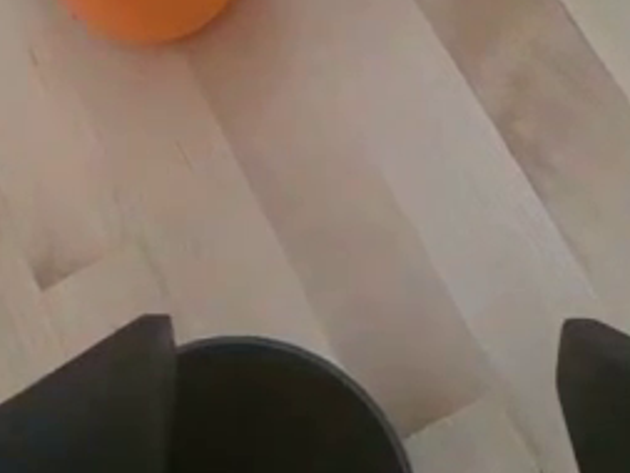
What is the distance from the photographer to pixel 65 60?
337mm

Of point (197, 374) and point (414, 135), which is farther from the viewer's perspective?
point (414, 135)

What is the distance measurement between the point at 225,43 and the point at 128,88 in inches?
1.73

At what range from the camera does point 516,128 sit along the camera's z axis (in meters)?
0.300

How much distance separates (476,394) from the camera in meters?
0.281

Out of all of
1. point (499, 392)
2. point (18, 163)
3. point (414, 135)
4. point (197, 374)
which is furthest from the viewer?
point (18, 163)

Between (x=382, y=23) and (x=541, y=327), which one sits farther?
(x=382, y=23)

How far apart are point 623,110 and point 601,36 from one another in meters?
0.031

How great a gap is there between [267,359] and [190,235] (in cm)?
14.7

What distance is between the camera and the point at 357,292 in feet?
0.970

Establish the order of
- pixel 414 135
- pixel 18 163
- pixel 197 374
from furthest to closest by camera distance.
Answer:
pixel 18 163
pixel 414 135
pixel 197 374

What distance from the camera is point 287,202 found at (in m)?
0.308

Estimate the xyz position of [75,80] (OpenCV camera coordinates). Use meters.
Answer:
(-0.100, -0.065, 0.334)

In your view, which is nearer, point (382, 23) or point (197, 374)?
point (197, 374)

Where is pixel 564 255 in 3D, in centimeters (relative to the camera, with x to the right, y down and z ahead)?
(8.8, 0.7, 28.7)

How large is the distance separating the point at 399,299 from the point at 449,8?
0.116m

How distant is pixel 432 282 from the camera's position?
0.959ft

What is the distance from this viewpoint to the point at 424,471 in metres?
0.278

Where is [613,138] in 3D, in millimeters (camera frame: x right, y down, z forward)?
(108, -36, 293)

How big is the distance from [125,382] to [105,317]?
23.6cm

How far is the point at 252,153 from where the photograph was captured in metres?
0.315

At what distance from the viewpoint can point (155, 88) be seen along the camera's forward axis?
32.7 cm

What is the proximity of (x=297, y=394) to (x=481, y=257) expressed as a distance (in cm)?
13.6
